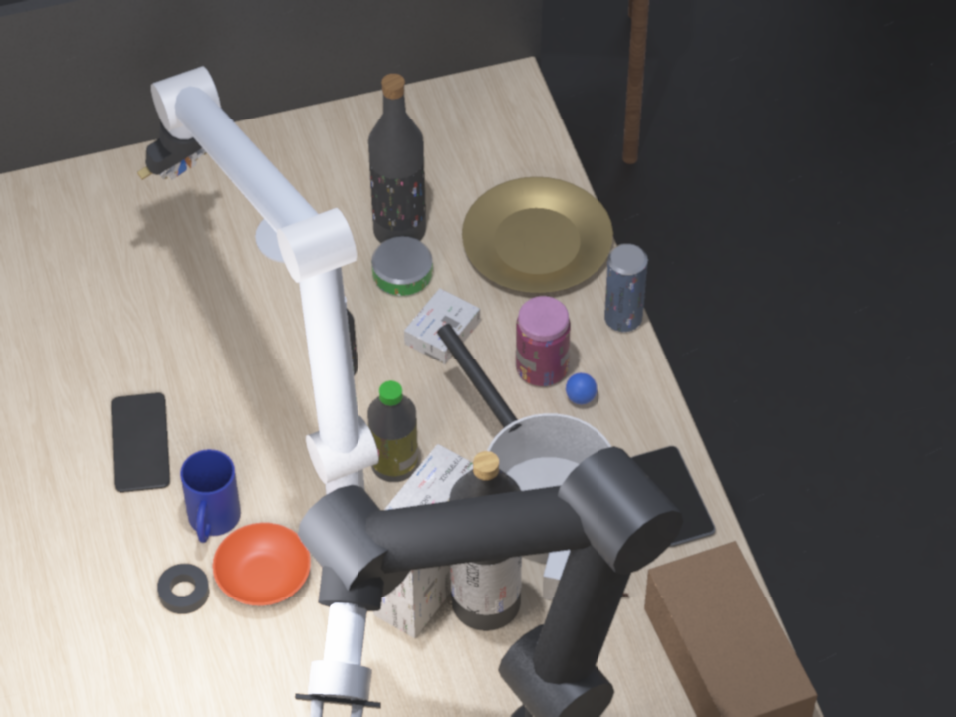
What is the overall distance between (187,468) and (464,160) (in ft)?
2.29

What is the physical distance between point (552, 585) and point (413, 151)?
0.64 m

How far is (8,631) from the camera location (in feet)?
10.04

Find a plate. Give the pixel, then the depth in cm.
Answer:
(537, 234), 344.6 cm

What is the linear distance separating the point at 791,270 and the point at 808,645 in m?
0.78

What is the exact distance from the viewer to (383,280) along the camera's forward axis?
336.4cm

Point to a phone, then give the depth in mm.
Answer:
(139, 442), 3226 mm

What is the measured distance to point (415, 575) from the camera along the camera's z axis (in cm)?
294.4

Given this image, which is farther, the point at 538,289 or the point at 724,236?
the point at 724,236

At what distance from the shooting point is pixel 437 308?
3.33m

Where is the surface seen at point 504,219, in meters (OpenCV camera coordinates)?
(0.038, -0.198, 3.463)

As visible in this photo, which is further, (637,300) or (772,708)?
(637,300)

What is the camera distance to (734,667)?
2918mm

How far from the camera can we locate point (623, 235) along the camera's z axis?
444.9 cm

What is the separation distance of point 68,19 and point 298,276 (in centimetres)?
81.9

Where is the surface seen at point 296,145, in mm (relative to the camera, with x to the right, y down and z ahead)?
(-265, -310, 3554)

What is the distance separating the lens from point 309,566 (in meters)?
3.08

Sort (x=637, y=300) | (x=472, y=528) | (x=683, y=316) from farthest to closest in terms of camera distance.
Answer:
(x=683, y=316), (x=637, y=300), (x=472, y=528)

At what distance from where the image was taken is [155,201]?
3.49 meters
